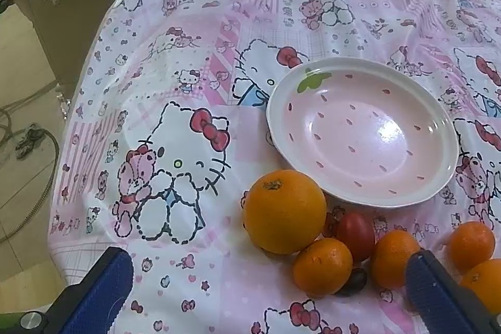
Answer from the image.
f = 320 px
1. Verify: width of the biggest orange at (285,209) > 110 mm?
nope
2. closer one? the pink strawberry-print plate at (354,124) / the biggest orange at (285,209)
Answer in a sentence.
Of the pink strawberry-print plate at (354,124) and the biggest orange at (285,209), the one in front from the camera's view is the biggest orange.
